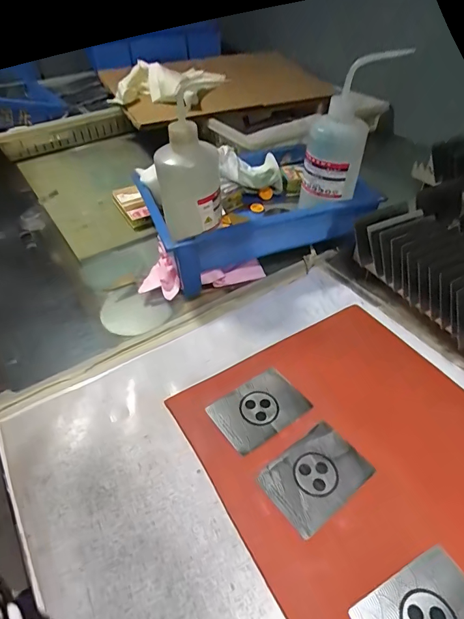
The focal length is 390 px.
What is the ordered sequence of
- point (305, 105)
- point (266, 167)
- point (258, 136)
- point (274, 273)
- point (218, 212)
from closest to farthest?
point (218, 212) < point (274, 273) < point (266, 167) < point (258, 136) < point (305, 105)

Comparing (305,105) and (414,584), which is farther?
(305,105)

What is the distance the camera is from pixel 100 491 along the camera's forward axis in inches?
13.20

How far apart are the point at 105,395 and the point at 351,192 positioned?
1.303 ft

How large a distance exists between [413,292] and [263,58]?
85.1 centimetres

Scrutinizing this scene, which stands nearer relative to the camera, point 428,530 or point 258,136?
point 428,530

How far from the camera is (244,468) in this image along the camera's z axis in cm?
34.2

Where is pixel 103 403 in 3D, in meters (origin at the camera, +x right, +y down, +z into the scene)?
(-0.130, 0.096, 0.401)

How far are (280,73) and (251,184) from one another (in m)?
0.69

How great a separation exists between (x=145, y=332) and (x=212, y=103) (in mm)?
677

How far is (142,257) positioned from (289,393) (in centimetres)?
38.2

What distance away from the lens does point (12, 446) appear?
37.0cm

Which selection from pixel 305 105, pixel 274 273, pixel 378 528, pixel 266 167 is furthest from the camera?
pixel 305 105

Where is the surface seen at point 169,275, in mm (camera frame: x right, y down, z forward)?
(-85, -46, 539)

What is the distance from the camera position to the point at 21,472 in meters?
0.35

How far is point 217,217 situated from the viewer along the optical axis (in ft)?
1.58

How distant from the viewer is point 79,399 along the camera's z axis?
408 millimetres

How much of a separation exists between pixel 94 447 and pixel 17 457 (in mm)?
68

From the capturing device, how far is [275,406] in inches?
15.13

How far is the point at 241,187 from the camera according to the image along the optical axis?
1.983ft

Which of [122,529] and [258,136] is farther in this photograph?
[258,136]

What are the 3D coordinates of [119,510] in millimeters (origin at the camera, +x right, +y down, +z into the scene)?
(-93, 166, 324)

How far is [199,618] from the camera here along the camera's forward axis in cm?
27.3
